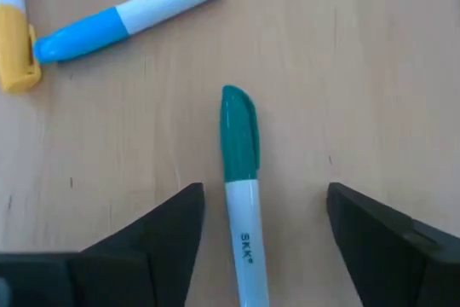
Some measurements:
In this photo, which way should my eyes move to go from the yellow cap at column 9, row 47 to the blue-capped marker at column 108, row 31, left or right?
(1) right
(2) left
(1)
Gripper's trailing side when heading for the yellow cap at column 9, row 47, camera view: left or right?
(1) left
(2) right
(2)
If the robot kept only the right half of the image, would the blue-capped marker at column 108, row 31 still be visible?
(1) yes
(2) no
(2)
